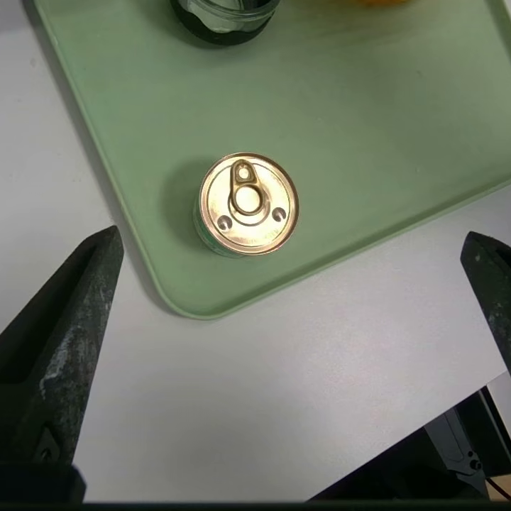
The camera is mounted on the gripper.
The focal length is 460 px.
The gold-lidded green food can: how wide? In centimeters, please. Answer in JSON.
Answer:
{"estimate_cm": 6.6}
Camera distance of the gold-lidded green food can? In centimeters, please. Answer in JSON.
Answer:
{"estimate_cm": 29.0}
